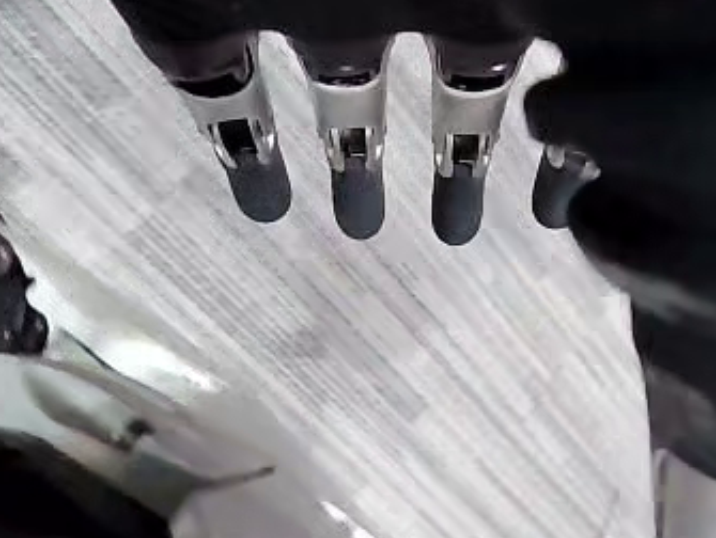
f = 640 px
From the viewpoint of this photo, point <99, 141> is 62 centimetres away.
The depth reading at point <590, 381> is 79 centimetres.
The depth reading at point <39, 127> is 60 centimetres.
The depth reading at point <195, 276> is 63 centimetres.
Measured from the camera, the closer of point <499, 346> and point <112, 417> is point <112, 417>.
